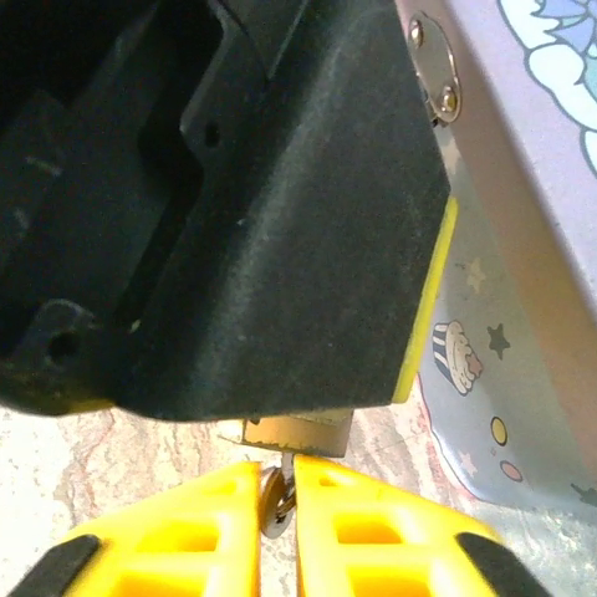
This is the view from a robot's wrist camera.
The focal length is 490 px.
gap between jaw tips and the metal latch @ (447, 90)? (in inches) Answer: 3 in.
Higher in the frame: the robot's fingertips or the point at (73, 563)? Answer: The robot's fingertips.
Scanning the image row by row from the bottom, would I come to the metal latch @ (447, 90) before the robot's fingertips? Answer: No.
